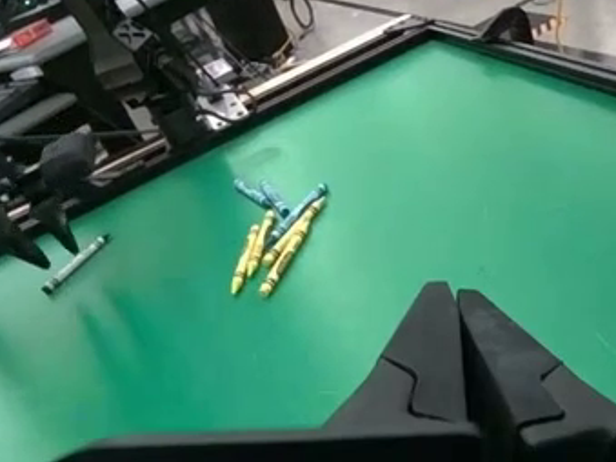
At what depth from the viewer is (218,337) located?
467mm

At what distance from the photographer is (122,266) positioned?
0.633m

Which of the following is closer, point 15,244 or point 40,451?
point 40,451

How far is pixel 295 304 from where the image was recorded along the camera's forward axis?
45.8cm

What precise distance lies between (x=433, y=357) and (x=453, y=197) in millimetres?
429

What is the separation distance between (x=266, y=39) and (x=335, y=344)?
330.3cm

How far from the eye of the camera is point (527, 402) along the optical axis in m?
0.065

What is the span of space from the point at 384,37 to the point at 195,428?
65.8 centimetres

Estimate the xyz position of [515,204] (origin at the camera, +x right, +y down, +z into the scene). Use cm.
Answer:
(16.2, -2.1, 44.5)

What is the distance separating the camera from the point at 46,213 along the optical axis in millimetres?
625

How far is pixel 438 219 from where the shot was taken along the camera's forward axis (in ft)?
1.549

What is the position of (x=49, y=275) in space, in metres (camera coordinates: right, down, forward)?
(-0.275, 0.048, 0.692)

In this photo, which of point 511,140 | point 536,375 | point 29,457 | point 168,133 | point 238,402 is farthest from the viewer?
point 168,133

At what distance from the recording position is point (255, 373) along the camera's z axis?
41.4 centimetres

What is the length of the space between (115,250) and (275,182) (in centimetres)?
18.7

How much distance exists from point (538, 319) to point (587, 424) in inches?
12.02

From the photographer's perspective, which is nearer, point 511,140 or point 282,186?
point 511,140

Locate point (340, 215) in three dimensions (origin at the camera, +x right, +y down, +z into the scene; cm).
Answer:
(3.1, -1.4, 53.7)

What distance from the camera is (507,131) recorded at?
0.538 meters

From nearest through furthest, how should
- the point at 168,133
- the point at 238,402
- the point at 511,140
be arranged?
the point at 238,402, the point at 511,140, the point at 168,133

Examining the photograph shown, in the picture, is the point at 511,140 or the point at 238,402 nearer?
the point at 238,402

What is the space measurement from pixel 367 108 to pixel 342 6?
13.569 feet

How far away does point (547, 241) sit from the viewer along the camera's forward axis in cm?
39.4
